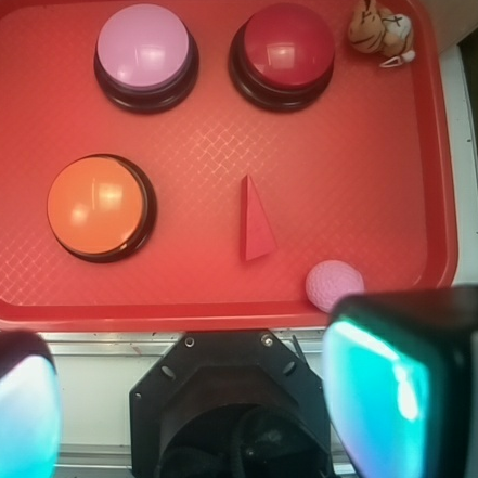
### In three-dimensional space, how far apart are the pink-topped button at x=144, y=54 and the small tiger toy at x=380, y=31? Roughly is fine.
19 centimetres

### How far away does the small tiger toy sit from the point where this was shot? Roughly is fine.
28 centimetres

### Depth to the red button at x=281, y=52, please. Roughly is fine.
27 centimetres

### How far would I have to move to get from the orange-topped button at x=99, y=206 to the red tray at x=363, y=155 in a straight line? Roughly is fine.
22 centimetres

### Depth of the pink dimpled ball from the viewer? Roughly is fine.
27 centimetres

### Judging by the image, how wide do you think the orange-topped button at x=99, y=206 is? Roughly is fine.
8 centimetres

